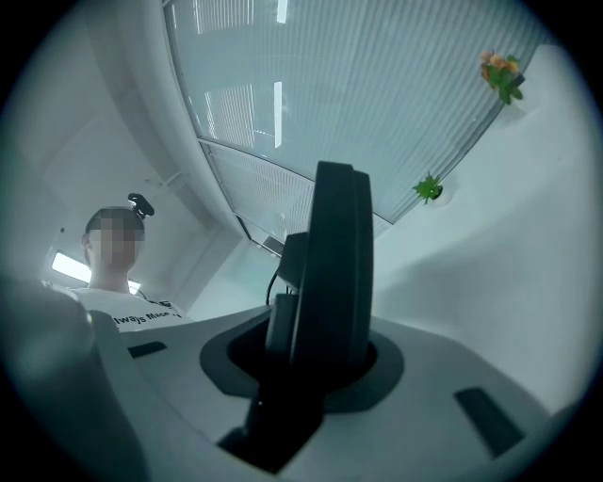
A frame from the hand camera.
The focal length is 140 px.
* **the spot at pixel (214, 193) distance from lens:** 5 ft.
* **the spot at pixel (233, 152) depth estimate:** 3 ft.
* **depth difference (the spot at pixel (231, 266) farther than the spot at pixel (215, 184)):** 3 ft.
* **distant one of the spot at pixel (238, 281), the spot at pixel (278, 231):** The spot at pixel (238, 281).
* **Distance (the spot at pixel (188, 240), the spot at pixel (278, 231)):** 7 ft.
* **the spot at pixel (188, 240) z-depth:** 7 ft.
